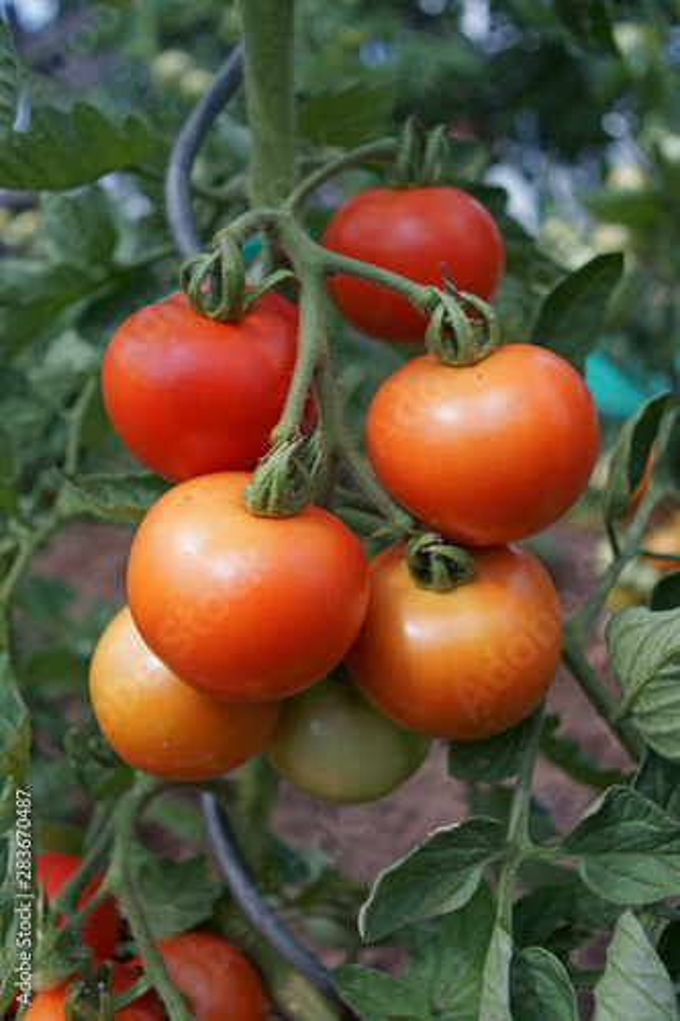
depth of the tomato cluster located at column 305, row 566 (centimeters) = 43.0
depth of the green leaf located at column 431, row 877 (centimeters) = 45.8
depth of the green unripe tomato located at column 342, row 746 (centimeters) = 50.6
depth of pixel column 156, row 580 (centimeters) = 43.2
depth of the green stem located at column 519, row 819 (centimeters) = 47.9
